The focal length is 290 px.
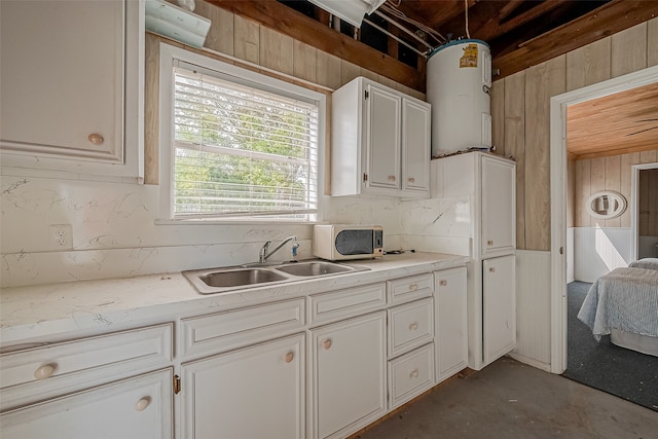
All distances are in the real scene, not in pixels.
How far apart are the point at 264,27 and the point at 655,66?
2.53 m

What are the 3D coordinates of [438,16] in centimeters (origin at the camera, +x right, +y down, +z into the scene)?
(99, -182, 262)

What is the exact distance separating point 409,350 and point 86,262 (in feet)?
5.96

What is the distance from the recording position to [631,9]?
194 centimetres

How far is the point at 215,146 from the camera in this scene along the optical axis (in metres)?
1.80

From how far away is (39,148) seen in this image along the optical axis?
101cm

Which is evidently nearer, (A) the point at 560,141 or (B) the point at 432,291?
(B) the point at 432,291

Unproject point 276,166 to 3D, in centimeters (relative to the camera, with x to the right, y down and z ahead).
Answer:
(-37, -38, 205)

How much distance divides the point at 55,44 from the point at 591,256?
760cm

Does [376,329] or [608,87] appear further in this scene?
[608,87]

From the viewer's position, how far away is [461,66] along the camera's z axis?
7.97ft

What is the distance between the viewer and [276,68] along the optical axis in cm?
198

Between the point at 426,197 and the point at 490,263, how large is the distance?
0.71 m

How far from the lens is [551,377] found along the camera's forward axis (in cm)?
225

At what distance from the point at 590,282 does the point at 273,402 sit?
22.0ft

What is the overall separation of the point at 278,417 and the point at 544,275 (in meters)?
2.30

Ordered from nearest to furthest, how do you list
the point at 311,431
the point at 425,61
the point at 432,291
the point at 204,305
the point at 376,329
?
the point at 204,305 < the point at 311,431 < the point at 376,329 < the point at 432,291 < the point at 425,61

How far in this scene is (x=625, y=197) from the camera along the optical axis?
5.21 meters

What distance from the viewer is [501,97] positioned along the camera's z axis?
2.64 meters

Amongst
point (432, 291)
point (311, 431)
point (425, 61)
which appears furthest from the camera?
point (425, 61)

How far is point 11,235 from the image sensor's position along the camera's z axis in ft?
4.13

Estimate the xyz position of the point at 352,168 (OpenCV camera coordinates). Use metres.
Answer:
(0.16, -0.36, 2.06)

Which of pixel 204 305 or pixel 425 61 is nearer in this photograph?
pixel 204 305
